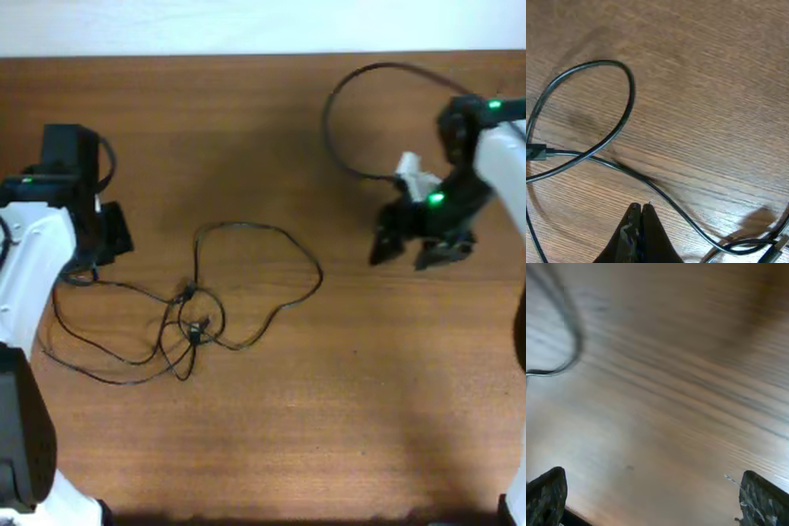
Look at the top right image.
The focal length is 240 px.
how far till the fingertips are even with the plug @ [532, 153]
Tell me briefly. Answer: The approach-axis offset between the TCP and the plug @ [532, 153] is 0.078 m.
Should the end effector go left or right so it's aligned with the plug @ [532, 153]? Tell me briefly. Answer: With the gripper as reference, the plug @ [532, 153] sits to the left.
